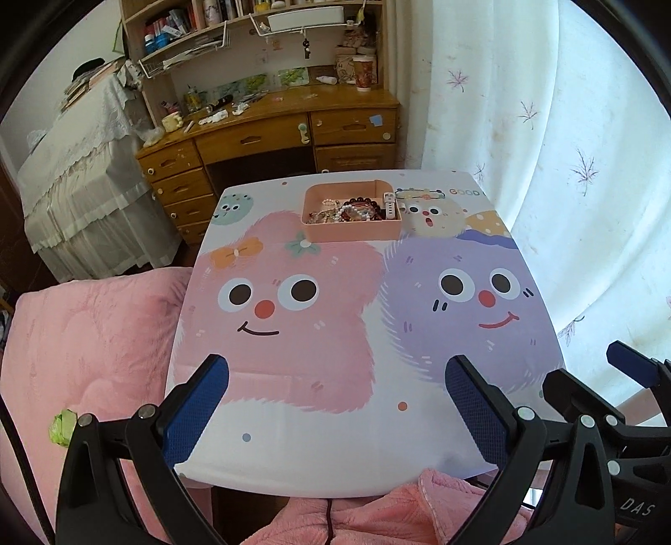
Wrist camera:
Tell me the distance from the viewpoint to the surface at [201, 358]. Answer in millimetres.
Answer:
I'd estimate 364 millimetres.
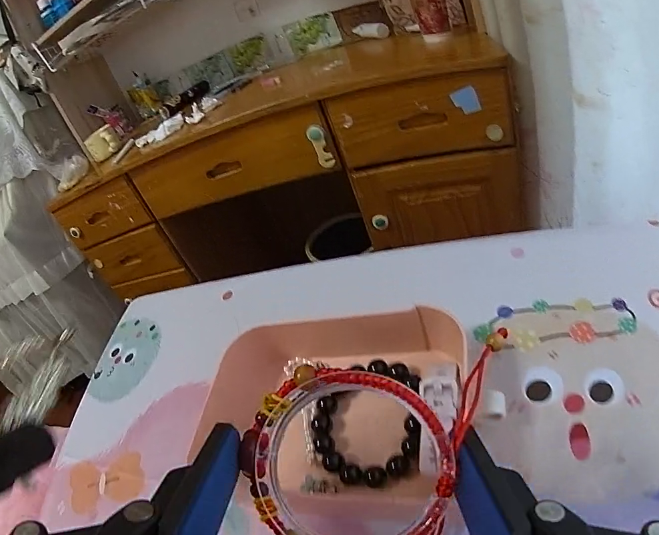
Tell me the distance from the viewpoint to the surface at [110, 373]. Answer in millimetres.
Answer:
I'd estimate 409 millimetres.
